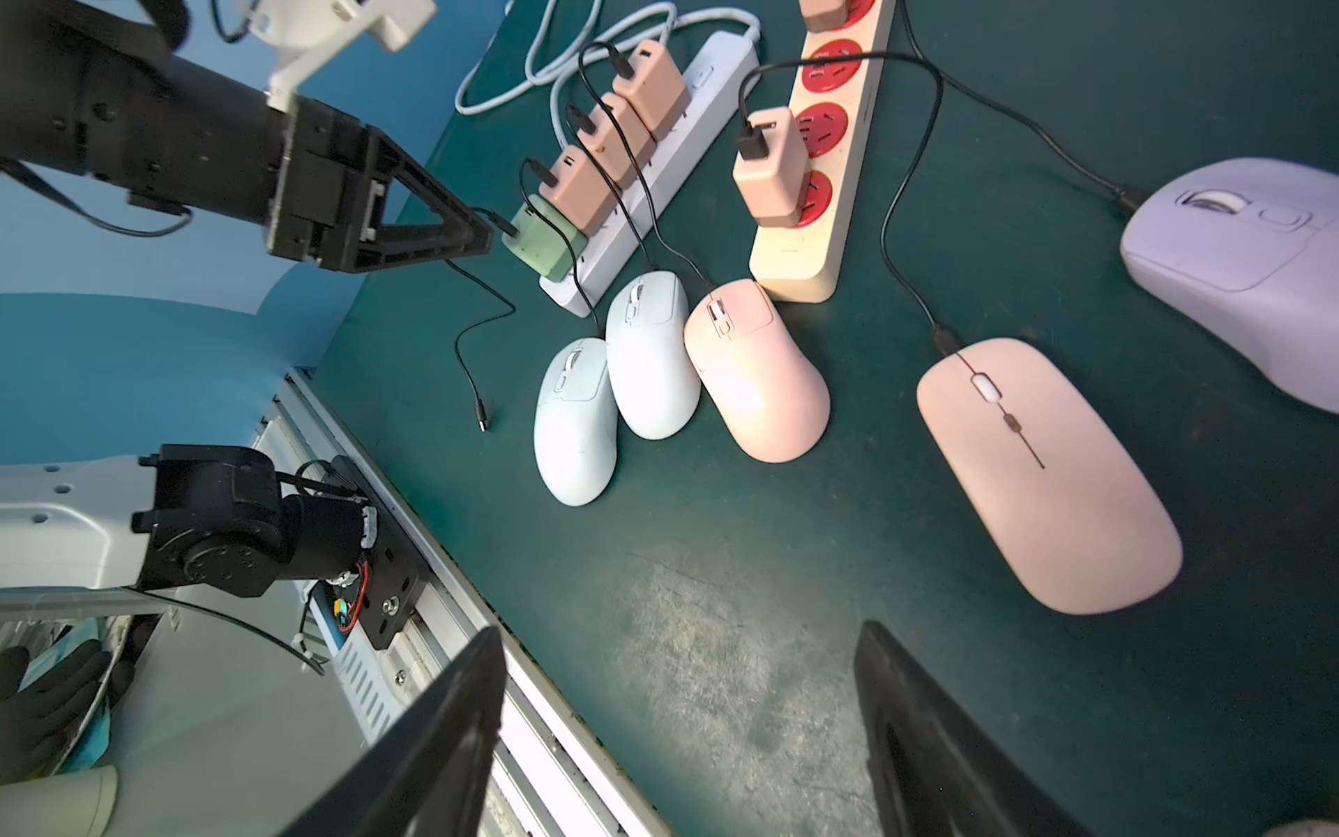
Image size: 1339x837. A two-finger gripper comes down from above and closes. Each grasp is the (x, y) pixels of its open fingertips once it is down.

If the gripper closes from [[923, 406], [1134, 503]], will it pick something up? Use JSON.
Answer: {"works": false, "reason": "too_narrow"}

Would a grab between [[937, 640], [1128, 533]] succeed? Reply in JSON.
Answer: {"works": false, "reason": "finger_hits_object"}

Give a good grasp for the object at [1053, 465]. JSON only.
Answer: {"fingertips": [[938, 504], [1125, 425]]}

